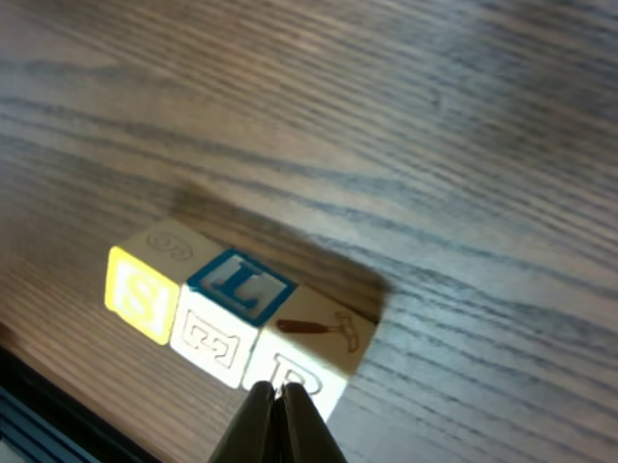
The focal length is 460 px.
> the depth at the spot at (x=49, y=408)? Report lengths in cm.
25.4 centimetres.
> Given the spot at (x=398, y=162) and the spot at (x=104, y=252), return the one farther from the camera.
The spot at (x=104, y=252).
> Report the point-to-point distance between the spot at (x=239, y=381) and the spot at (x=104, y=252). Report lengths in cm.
9.4 centimetres.
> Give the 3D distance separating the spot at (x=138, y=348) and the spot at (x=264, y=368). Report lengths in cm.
10.2 centimetres.
